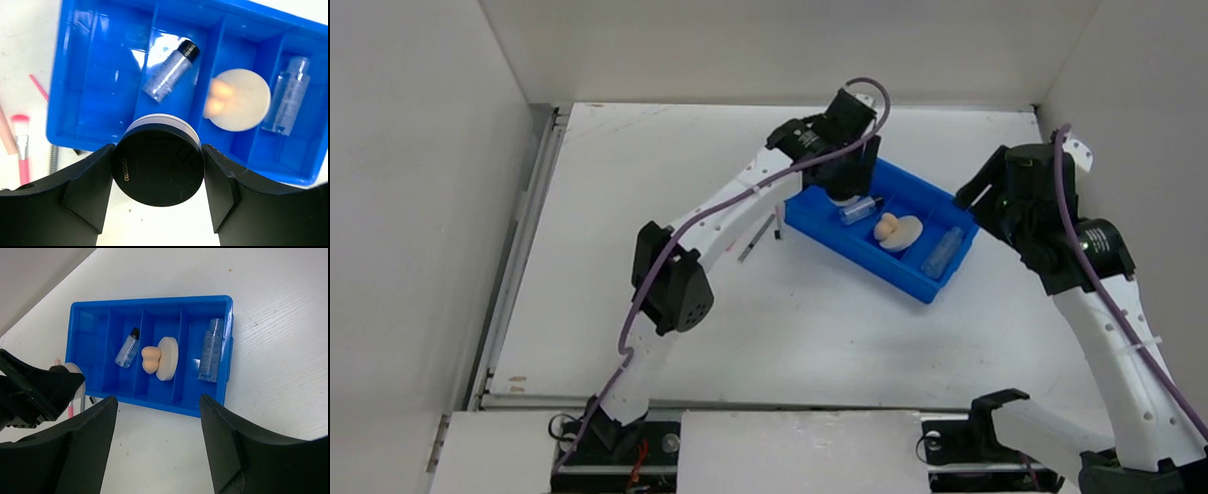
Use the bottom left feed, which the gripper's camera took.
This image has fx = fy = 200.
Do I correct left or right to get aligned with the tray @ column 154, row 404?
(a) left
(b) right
(a)
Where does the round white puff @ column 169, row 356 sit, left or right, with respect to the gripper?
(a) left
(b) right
(b)
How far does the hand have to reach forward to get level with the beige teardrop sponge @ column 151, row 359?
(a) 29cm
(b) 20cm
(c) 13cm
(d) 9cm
(b)
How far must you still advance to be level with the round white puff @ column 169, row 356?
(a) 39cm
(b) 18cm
(b)
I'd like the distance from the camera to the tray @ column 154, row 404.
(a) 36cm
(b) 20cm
(a)
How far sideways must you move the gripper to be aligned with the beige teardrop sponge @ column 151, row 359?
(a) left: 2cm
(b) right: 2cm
(a)
